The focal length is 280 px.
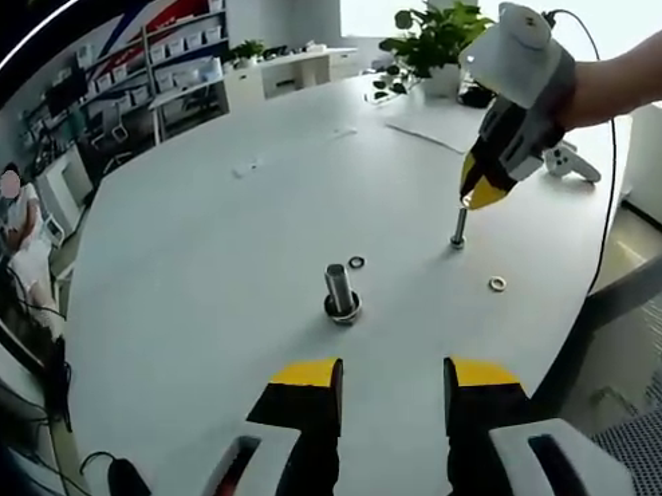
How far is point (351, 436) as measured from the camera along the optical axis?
200 mm

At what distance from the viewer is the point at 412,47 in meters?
0.69

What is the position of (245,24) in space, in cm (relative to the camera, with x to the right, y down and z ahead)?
(-189.4, -413.0, 402.0)

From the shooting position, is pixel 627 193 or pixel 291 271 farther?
pixel 627 193

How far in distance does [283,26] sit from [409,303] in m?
6.11

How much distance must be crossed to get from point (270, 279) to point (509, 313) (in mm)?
277

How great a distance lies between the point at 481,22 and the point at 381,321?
97.1 cm

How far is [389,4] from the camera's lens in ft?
9.09

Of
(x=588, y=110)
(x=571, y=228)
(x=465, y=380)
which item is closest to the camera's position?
(x=465, y=380)

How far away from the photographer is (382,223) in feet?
1.26

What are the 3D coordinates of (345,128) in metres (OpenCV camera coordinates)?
(0.027, -0.299, 0.667)

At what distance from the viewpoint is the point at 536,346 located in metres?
0.21

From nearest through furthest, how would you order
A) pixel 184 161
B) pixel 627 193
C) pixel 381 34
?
pixel 184 161
pixel 627 193
pixel 381 34

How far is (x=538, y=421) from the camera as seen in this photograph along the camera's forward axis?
5.1cm

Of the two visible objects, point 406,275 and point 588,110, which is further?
point 406,275

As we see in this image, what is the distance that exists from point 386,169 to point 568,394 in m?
0.44

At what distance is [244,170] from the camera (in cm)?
56.9

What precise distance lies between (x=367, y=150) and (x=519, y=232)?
342mm

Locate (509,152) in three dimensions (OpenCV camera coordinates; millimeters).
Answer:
(152, -84, 200)

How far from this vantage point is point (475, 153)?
9.91 inches

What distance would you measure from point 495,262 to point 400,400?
202 millimetres

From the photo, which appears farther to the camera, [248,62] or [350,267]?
[248,62]

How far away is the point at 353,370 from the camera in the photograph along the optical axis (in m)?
0.24
